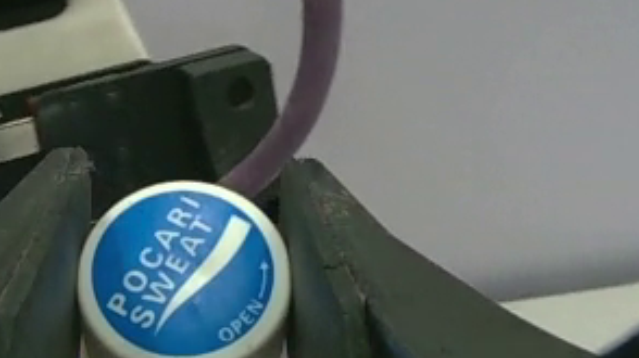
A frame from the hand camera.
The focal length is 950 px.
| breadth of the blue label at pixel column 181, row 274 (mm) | 24 |
